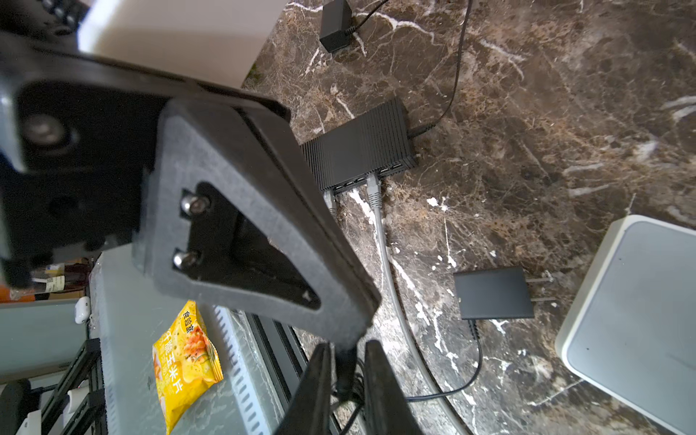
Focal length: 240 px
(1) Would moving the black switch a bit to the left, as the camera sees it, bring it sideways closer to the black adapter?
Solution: no
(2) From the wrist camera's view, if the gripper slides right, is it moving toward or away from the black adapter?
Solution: toward
